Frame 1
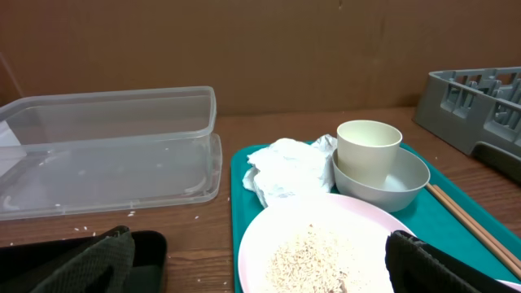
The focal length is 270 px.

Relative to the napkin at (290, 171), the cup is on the right in the image.
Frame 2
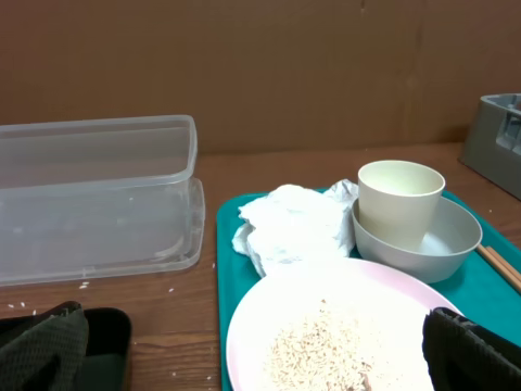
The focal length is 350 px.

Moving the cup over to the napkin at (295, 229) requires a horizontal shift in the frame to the left.
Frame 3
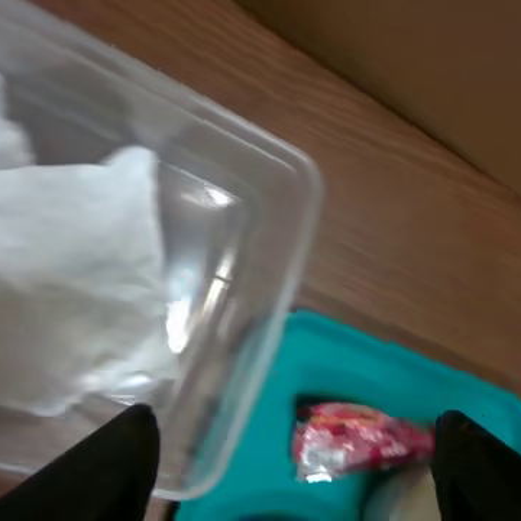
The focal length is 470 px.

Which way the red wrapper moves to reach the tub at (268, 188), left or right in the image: left.
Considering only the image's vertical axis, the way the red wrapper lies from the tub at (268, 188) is down.
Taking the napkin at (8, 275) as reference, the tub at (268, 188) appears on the right side in the photo.
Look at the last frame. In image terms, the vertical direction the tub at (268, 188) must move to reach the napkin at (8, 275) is down.
